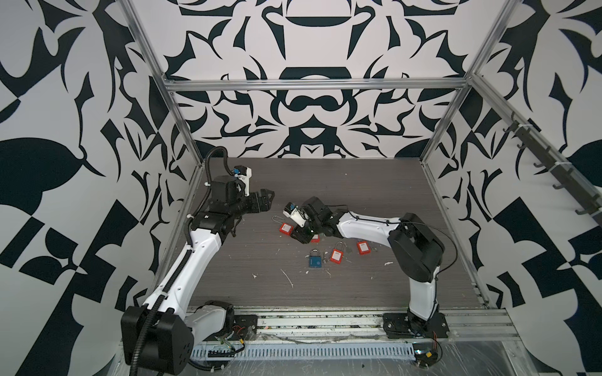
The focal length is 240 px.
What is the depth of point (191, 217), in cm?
57.8
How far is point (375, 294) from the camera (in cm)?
81.7
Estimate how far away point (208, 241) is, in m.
0.513
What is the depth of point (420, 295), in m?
0.590
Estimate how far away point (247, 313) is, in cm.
78.9
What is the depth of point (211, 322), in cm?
58.5
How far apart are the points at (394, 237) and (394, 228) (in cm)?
3.3
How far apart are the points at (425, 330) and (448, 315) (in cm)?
19.2
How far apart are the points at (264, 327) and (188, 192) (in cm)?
73.8
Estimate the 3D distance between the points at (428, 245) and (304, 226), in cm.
40.6
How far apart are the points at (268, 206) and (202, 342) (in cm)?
46.2
